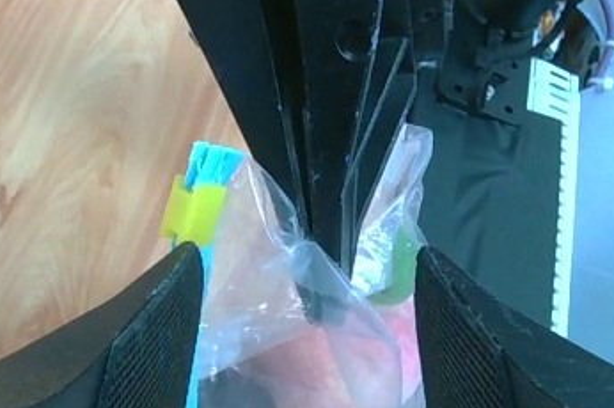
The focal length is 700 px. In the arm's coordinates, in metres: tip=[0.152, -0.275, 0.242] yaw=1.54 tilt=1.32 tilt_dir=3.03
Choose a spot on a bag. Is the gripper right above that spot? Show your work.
Bag: pixel (318, 330)
Spot straight below the gripper: (285, 289)
Offset right in the picture ≈ 0.009 m
Offset up in the picture ≈ -0.009 m
Picture right, in the arm's axes = (cos(yaw), sin(yaw)) = (cos(1.54), sin(1.54)) = (0.031, 1.000)
Picture up, in the arm's axes = (-sin(yaw), cos(yaw)) = (-1.000, 0.031)
Move = offset right * picture right + offset up * picture up = 0.009 * (0.031, 1.000) + (-0.009) * (-1.000, 0.031) = (0.009, 0.009) m
New position = tip + move = (0.152, -0.275) + (0.009, 0.009) = (0.161, -0.266) m
Distance to move = sqrt(0.009^2 + 0.009^2) = 0.013 m
Lined up (within 0.02 m)? 0.013 < 0.02, so yes
